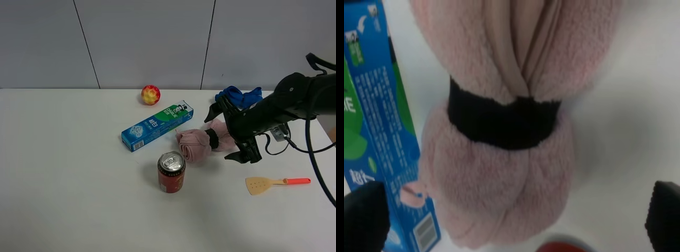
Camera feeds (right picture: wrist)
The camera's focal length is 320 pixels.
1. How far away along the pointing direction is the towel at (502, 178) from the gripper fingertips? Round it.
3cm
